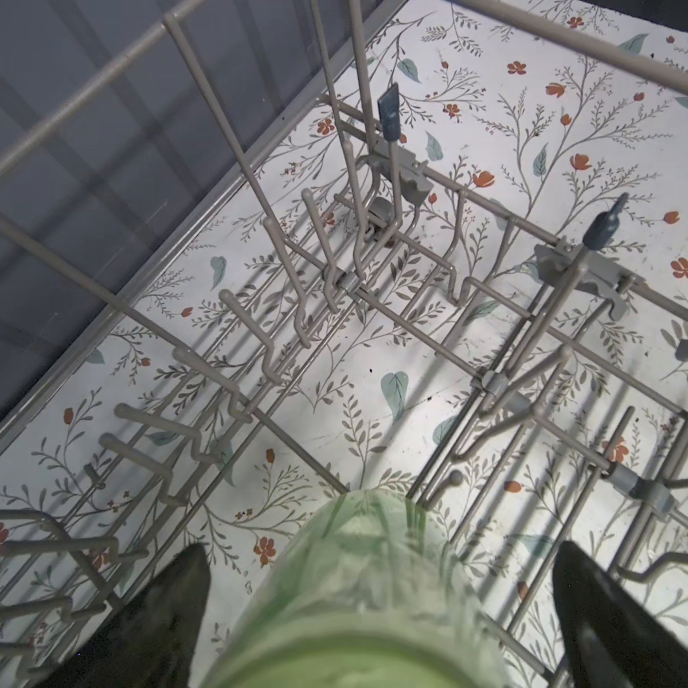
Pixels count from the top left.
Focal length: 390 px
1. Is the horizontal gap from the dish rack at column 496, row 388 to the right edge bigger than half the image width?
no
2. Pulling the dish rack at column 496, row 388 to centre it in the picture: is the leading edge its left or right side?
left
